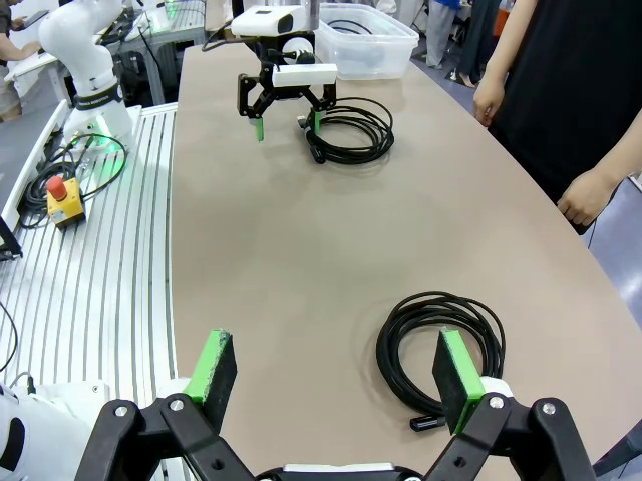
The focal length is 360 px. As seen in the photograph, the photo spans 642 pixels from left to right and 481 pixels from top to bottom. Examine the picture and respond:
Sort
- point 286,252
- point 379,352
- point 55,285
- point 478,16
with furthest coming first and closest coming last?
point 478,16 > point 55,285 > point 286,252 > point 379,352

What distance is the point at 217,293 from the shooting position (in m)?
0.39

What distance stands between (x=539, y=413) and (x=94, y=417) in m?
0.53

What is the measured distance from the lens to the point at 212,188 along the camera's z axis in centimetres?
50.4

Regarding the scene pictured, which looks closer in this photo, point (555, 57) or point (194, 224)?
point (194, 224)

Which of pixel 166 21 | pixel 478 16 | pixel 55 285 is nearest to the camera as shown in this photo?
pixel 55 285

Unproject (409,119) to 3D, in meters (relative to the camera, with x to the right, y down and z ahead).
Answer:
(0.169, -0.252, 0.658)

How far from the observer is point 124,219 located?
2.144ft

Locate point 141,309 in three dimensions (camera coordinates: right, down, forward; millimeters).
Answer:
(-292, 96, 531)

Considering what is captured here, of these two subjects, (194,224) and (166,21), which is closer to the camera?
(194,224)

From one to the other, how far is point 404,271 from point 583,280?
281mm

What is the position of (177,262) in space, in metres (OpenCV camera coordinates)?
(-0.177, 0.015, 0.417)

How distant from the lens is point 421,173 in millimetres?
550

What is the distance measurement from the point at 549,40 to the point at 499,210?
0.42m

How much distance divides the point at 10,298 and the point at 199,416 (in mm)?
722

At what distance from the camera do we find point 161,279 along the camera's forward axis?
1.867 ft

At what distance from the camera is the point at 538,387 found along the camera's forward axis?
332 millimetres

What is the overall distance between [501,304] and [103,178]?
0.83m

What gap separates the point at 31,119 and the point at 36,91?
2.297ft

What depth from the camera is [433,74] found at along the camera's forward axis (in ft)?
10.30

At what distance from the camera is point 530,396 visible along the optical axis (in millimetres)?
325

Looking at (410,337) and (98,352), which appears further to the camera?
(98,352)

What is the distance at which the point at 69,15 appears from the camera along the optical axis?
1.564 ft
